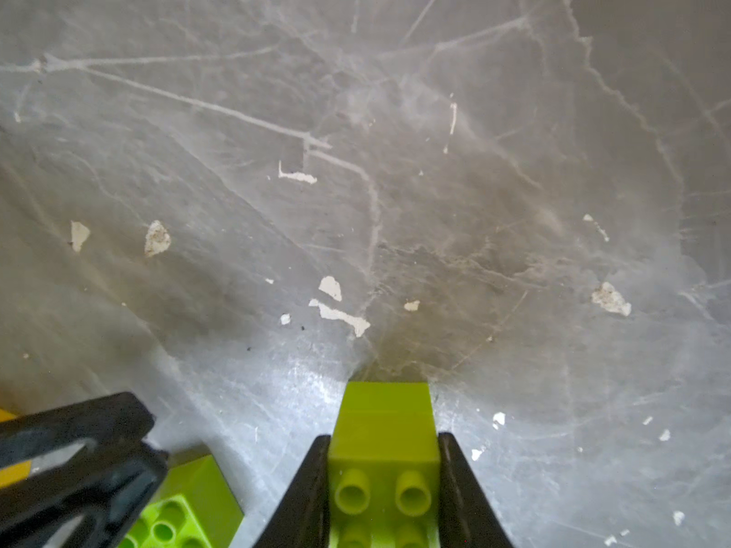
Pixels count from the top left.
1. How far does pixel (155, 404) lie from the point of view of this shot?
0.111 m
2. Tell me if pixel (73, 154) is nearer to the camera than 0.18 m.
yep
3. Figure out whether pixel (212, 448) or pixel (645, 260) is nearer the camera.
pixel (645, 260)
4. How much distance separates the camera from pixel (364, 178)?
0.092 m
